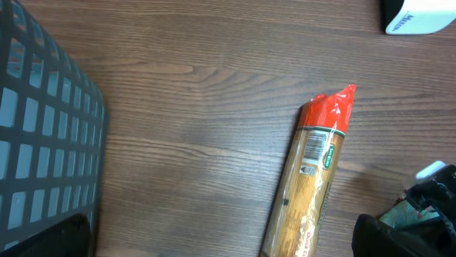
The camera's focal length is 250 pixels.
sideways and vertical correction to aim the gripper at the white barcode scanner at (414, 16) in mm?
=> 280 to the right and 74 up
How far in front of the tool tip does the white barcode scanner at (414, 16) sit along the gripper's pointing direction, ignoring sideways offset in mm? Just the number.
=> 324
